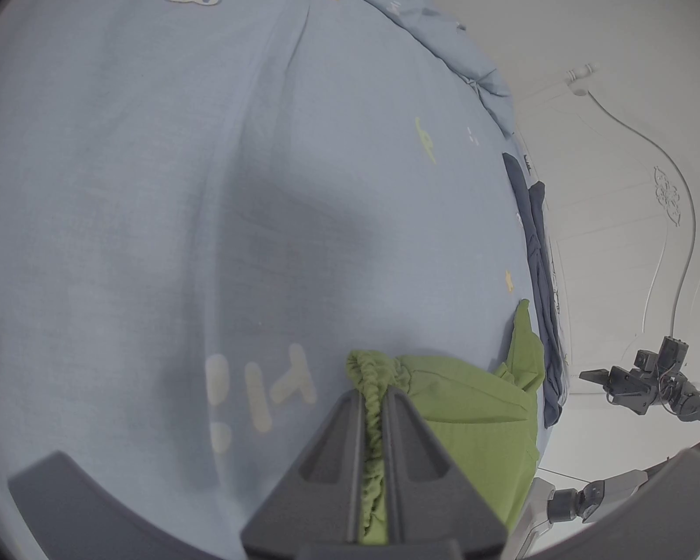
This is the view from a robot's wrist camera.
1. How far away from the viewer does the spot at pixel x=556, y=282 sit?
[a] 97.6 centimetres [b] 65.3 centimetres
[b] 65.3 centimetres
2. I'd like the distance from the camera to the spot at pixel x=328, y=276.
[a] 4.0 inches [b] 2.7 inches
[a] 4.0 inches
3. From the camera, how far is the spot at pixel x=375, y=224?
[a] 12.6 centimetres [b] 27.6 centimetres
[a] 12.6 centimetres
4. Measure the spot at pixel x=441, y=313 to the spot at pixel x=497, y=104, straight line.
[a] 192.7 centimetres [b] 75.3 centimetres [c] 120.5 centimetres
[b] 75.3 centimetres
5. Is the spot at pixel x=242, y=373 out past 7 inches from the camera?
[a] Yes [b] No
[b] No
